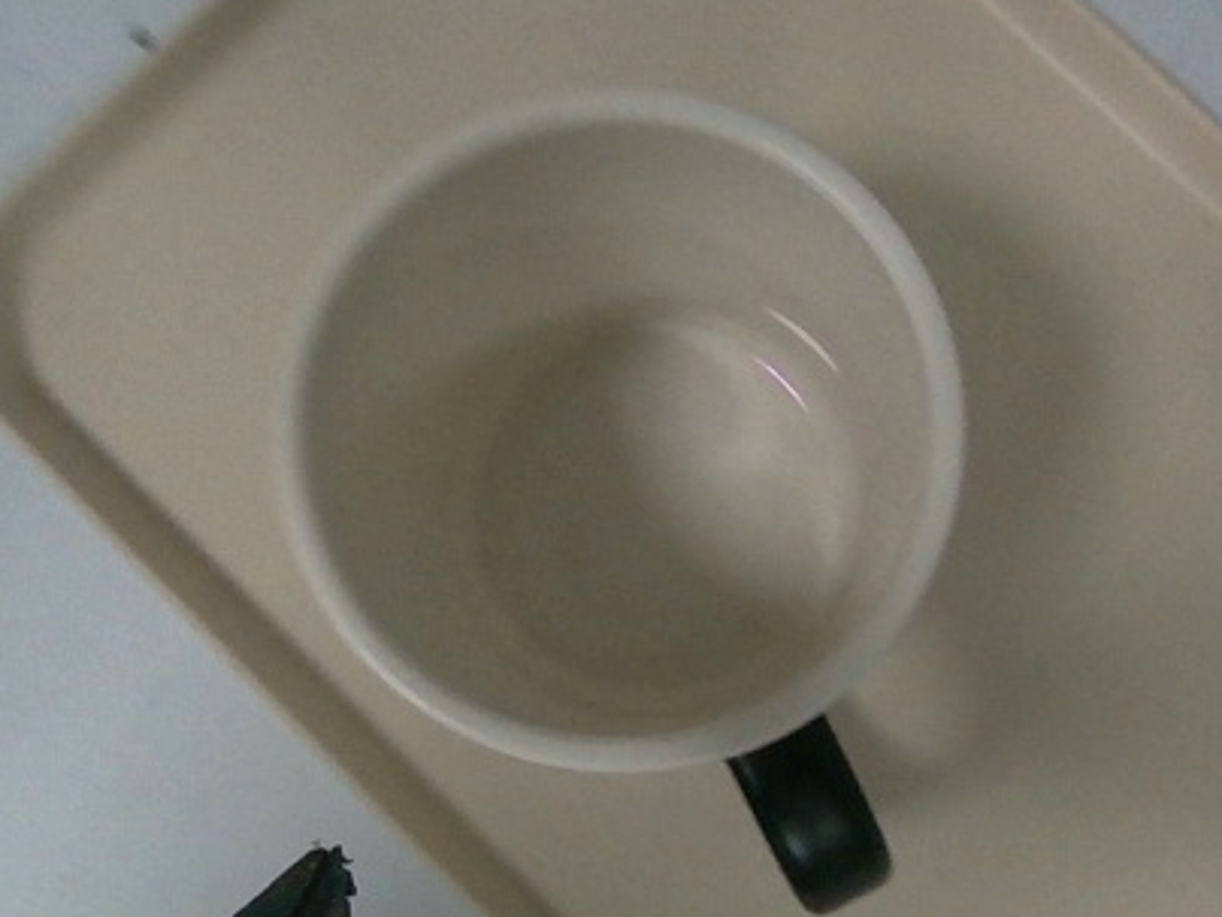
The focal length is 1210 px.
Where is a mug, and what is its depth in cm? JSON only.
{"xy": [621, 437], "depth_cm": 25.0}
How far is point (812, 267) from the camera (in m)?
0.179
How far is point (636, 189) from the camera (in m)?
0.185
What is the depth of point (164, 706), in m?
0.245
